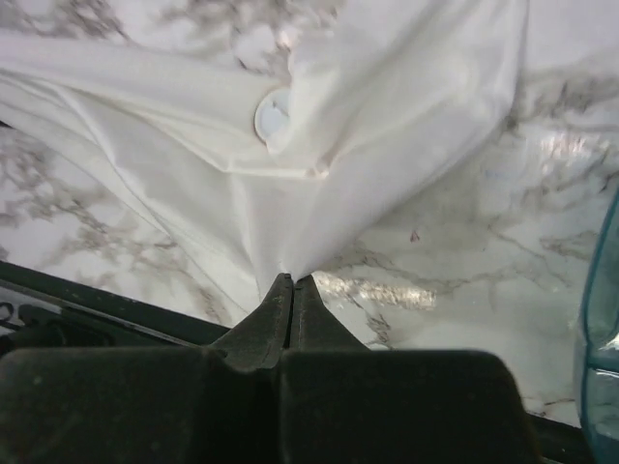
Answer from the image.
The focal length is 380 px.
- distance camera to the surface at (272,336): 8.6 centimetres
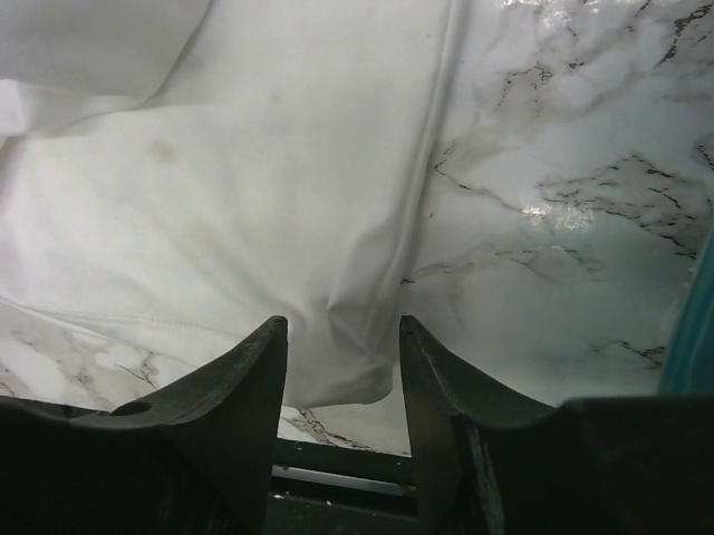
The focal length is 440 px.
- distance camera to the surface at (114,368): 20.7 centimetres
